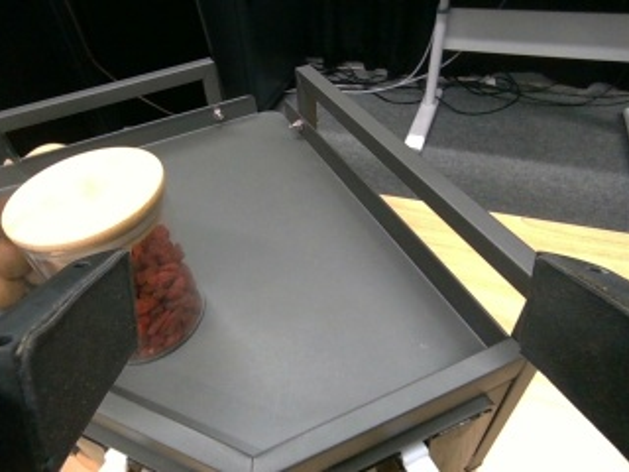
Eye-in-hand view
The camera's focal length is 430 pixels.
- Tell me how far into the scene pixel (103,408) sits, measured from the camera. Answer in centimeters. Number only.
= 17.2
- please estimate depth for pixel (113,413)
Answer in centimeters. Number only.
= 17.0
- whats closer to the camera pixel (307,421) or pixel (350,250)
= pixel (307,421)
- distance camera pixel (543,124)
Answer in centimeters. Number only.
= 169.2
